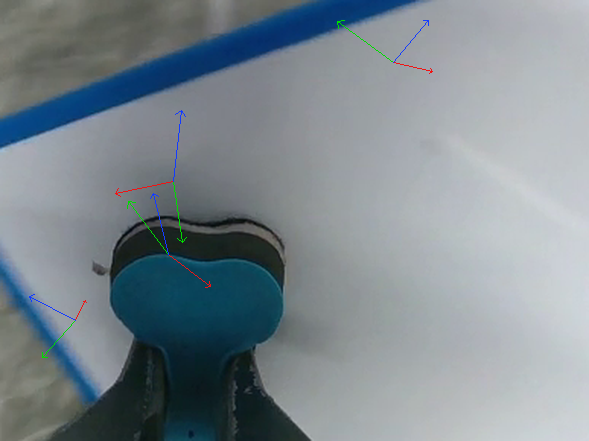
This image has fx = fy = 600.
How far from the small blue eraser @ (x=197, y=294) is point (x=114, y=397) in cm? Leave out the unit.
2.7
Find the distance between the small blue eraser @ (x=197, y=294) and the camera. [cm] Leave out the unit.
11.7
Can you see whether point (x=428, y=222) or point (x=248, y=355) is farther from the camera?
point (x=428, y=222)
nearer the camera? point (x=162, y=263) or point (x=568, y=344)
point (x=162, y=263)
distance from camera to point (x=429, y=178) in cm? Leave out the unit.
14.4
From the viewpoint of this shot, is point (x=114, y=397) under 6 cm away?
No.
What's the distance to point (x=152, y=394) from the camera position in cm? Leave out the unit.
10.2
